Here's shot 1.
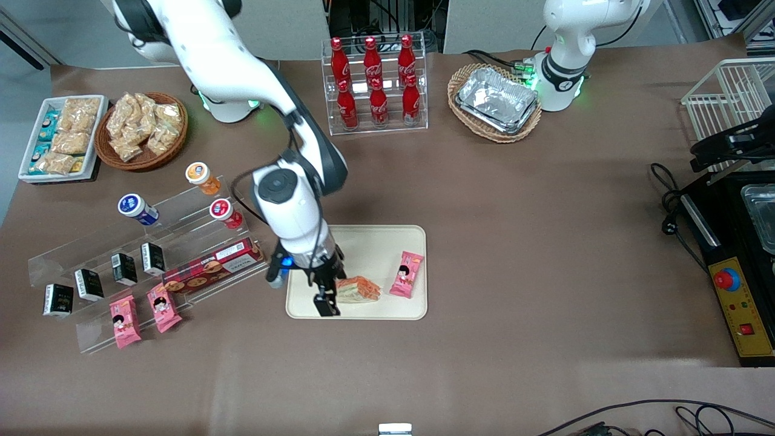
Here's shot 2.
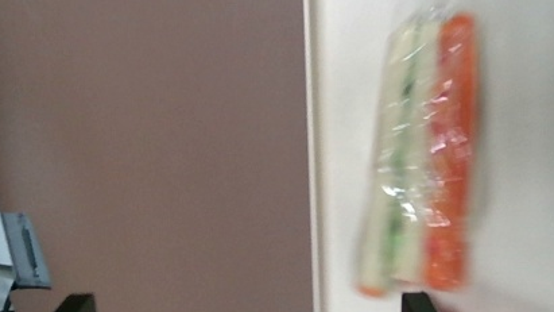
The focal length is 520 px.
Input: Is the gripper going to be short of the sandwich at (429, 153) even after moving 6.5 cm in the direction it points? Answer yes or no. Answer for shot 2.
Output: yes
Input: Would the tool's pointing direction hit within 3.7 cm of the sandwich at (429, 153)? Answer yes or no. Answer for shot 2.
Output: no
